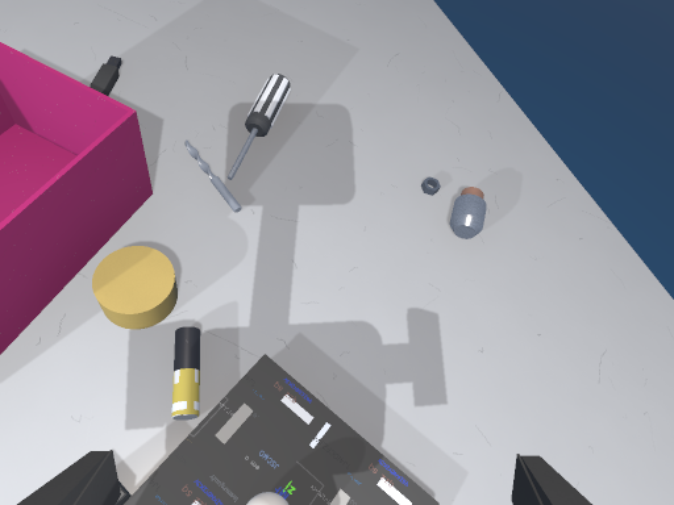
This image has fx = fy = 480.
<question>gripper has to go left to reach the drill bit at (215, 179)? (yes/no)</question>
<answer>Yes</answer>
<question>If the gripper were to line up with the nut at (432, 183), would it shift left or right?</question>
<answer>Right</answer>
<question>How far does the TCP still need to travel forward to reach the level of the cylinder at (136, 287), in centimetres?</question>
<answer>14.9 centimetres</answer>
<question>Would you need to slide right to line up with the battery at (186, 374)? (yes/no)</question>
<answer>No</answer>
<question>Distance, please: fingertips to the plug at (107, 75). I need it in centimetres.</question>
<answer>35.7 centimetres</answer>
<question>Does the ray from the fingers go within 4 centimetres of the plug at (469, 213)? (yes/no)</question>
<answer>No</answer>
